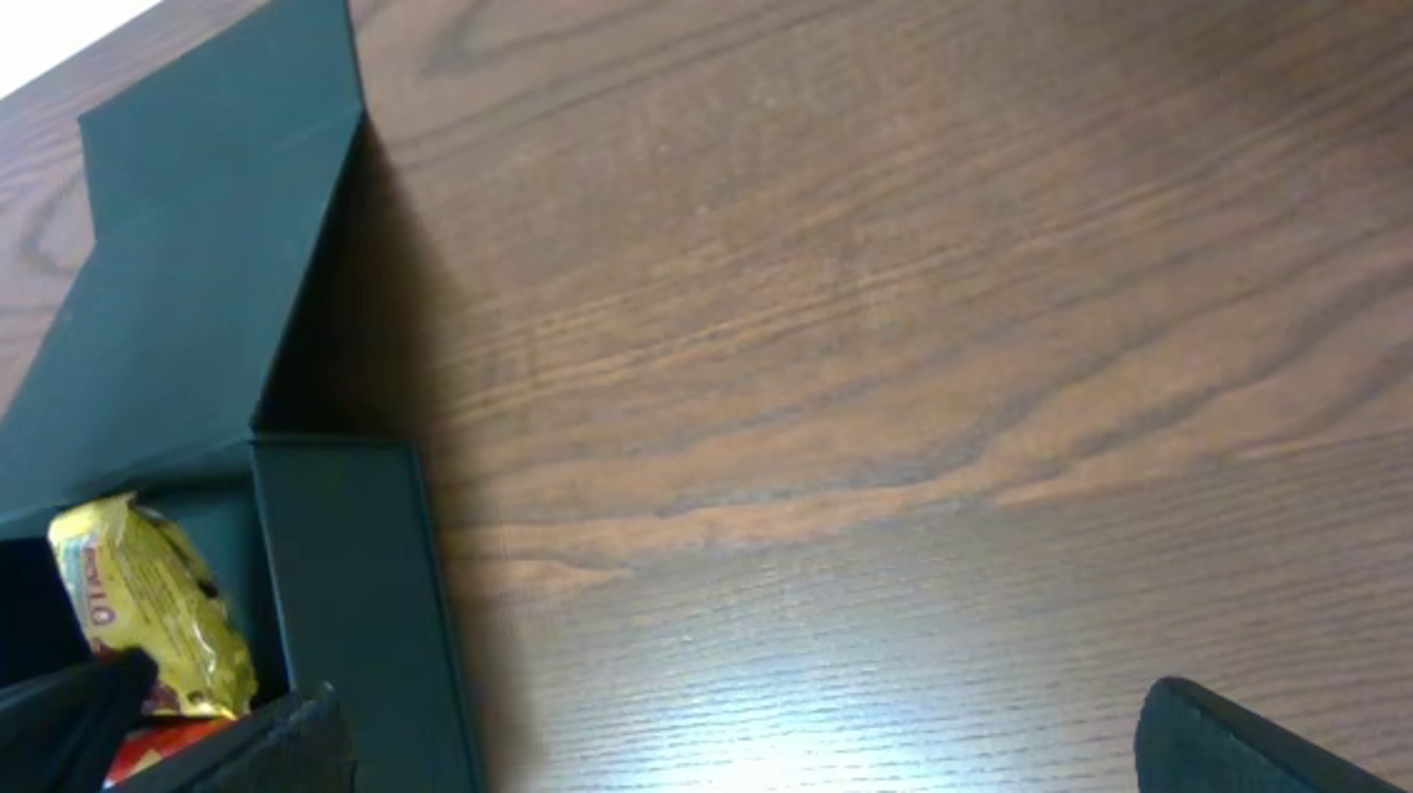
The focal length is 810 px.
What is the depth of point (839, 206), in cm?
29.7
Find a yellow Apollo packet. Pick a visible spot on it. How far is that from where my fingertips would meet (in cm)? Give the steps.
Where the fingertips would meet: at (731, 744), depth ≈ 9.5 cm
Yellow Apollo packet: at (148, 604), depth ≈ 31.7 cm
Forward = object depth − fingertip depth = 31.7 − 9.5 = 22.2 cm
Right of the fingertips ≈ -23.0 cm
Down from the fingertips ≈ 2.8 cm
Distance = √(forward² + right² + down²) = √(22.2² + (-23.0)² + 2.8²) = 32.1 cm
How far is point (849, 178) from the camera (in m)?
0.296
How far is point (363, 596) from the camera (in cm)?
31.6
